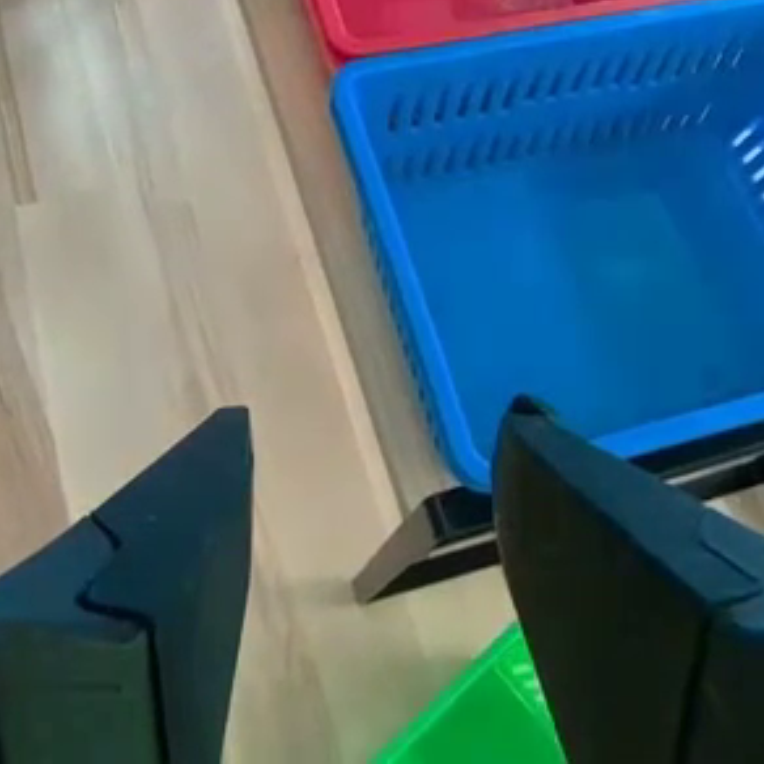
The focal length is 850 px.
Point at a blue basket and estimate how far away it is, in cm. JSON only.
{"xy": [686, 244], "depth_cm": 29.8}
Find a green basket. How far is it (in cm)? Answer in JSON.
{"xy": [482, 723], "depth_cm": 35.3}
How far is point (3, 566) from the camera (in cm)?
36.8
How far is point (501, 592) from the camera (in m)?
0.378
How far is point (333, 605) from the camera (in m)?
0.371
